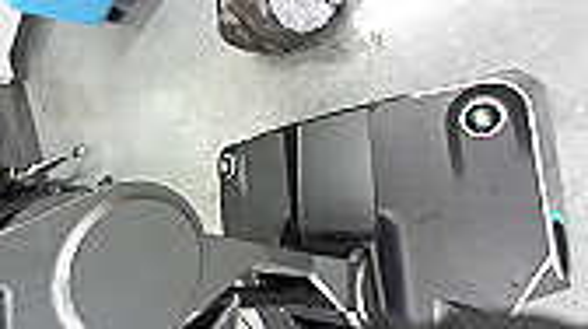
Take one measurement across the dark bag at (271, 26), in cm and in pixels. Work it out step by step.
Real size: about 28.1 cm
Endpoints: (218, 26), (327, 26)
Apparent size = 327 - 218 = 109 px
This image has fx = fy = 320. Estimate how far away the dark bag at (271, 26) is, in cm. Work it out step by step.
Distance from the camera = focal length * real size / apparent size = 320 * 28.1 / 109 = 82.5 cm
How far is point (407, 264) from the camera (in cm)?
49.9
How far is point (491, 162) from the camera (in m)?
0.437
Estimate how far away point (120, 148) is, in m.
1.634
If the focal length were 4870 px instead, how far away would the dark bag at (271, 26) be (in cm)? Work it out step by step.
Distance from the camera = focal length * real size / apparent size = 4870 * 28.1 / 109 = 1255.5 cm
